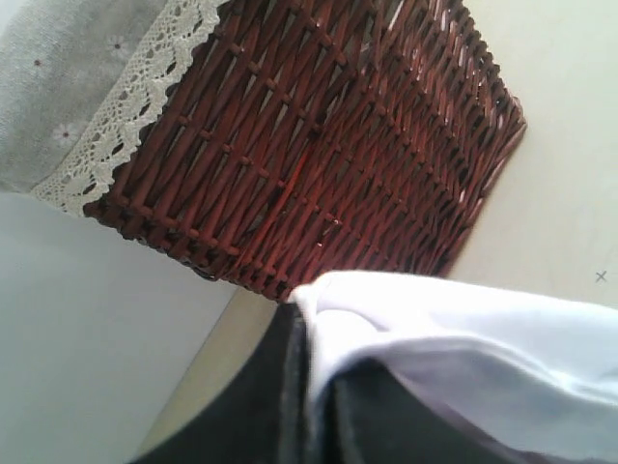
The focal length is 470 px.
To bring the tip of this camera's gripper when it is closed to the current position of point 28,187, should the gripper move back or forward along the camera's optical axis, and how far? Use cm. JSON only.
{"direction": "forward", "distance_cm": 8.9}

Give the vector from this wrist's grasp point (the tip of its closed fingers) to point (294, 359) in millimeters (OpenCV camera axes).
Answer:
(-4, -5, -32)

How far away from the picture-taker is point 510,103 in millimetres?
423

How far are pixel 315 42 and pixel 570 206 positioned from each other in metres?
0.260

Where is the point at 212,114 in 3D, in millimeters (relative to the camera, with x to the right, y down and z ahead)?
(-50, -50, 250)

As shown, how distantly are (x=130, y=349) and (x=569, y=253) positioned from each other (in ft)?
1.566

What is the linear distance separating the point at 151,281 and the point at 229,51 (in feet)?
1.244

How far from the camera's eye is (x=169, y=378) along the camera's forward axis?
618 mm

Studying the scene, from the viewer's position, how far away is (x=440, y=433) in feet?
0.212

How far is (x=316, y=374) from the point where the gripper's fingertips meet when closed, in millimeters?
33

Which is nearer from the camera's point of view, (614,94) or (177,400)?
(614,94)

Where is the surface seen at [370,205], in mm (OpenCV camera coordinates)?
(46, -4, 347)

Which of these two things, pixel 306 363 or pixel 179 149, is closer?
pixel 306 363

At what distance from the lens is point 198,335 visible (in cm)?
62.4

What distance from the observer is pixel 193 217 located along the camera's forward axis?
264mm

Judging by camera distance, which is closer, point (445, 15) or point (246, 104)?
point (246, 104)

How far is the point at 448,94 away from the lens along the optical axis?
14.30 inches

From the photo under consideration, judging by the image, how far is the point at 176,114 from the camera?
9.33 inches

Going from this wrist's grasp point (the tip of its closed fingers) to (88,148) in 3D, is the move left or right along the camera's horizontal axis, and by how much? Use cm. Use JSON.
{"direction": "left", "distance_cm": 9.9}

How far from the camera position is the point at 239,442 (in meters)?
0.062

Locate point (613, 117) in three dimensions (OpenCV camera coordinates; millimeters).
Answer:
(257, -78, 402)

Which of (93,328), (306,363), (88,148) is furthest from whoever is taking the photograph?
(93,328)

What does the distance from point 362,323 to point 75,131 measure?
16.2 cm

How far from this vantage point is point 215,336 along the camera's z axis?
2.144 feet

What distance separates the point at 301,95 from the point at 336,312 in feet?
0.637

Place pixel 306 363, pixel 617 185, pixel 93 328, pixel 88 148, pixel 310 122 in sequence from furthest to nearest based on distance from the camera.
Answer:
pixel 93 328 → pixel 617 185 → pixel 310 122 → pixel 88 148 → pixel 306 363

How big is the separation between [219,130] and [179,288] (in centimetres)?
37.2
